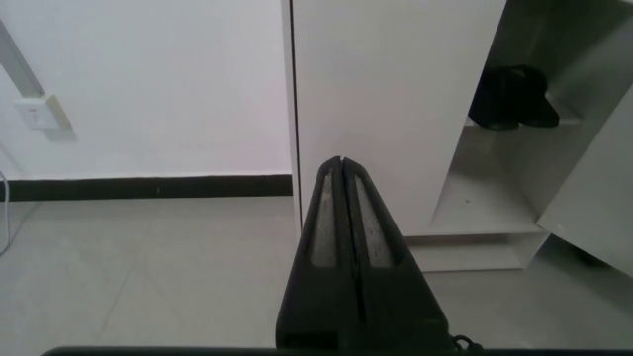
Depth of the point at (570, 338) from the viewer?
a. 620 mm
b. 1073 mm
a
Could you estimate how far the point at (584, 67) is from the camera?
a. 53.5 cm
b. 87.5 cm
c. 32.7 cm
a
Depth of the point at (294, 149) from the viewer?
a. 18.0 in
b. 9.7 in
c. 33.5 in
a
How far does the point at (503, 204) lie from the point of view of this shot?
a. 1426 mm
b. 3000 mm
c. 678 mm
c
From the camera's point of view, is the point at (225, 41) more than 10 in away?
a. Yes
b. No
a
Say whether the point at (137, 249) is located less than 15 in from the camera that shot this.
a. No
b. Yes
a
